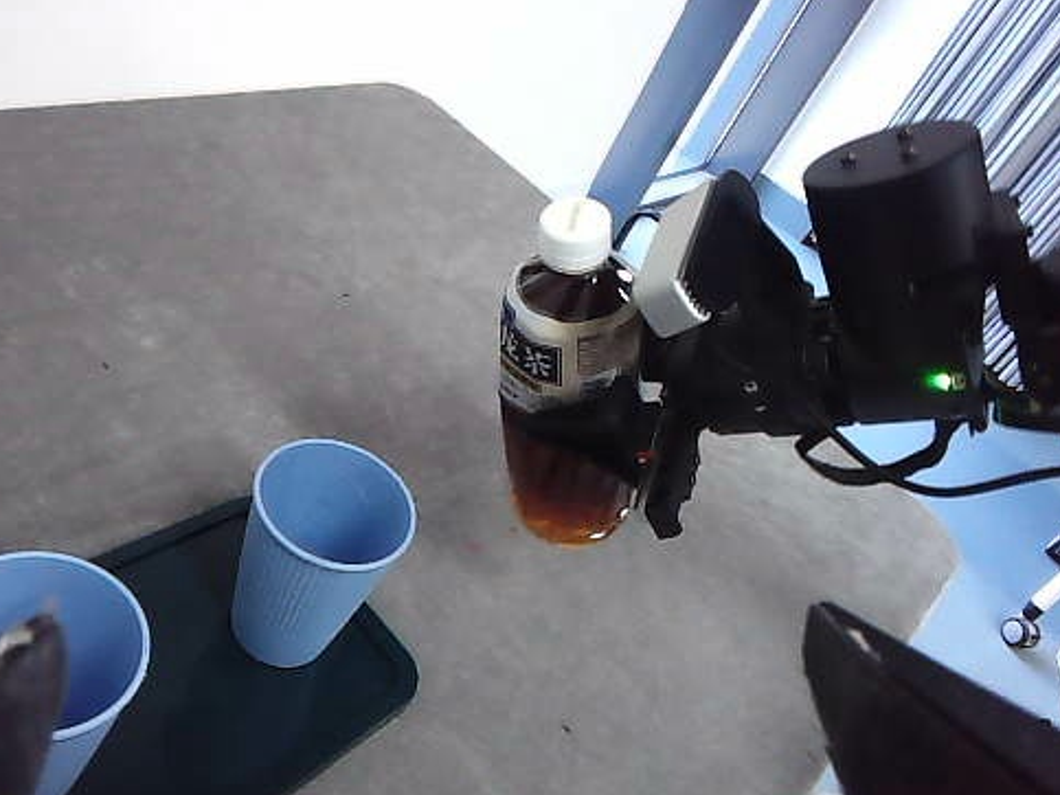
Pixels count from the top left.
In real life, the one that is shorter in length out of the cap near <576, 222> and the bottle near <569, 321> is the cap.
In this picture, the blue cup near <330, 523> is positioned, with respect to the cap near <576, 222>, to the left.
Measured along the camera's axes, the move that sends the bottle near <569, 321> to where the blue cup near <330, 523> is comes to 12.2 centimeters left, 10.6 centimeters down and 8.7 centimeters forward.
Considering only the image's vertical axis, the way the blue cup near <330, 523> lies from the cap near <576, 222> is down.
